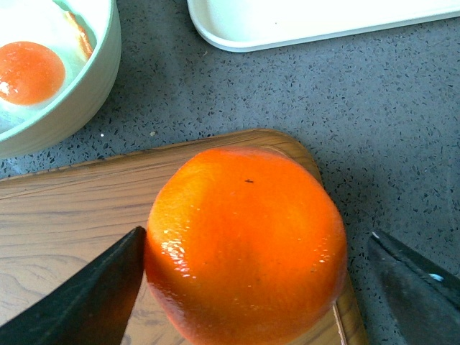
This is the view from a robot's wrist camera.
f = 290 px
Compute the lateral displacement of the wooden cutting board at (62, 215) from the center of the fingertips. Answer in m. Roughly is fine.
=> Roughly 0.10 metres left.
How far does the wooden cutting board lie from the point of view of this shot? Answer in m. Roughly is fine.
=> Approximately 0.15 metres.
